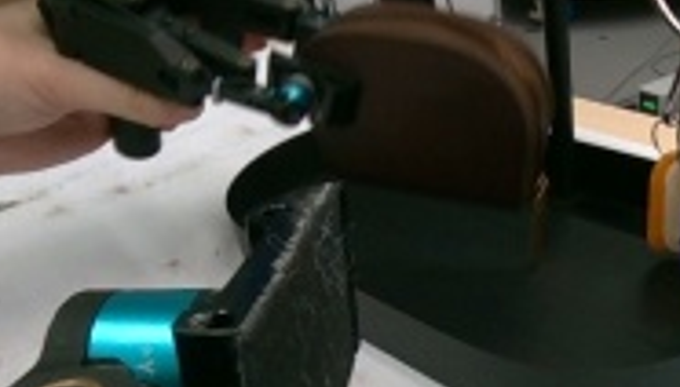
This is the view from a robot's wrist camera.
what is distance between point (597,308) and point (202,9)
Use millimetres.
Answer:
Straight line: 221 mm.
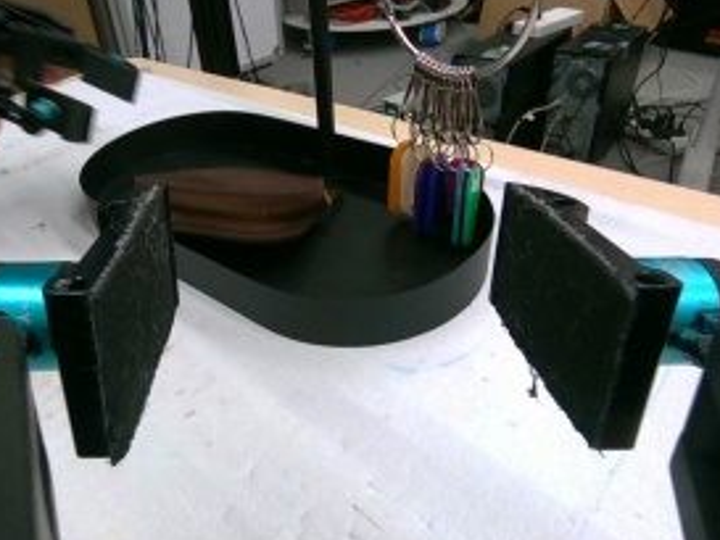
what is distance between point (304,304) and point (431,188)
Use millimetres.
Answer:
Straight line: 102 mm.
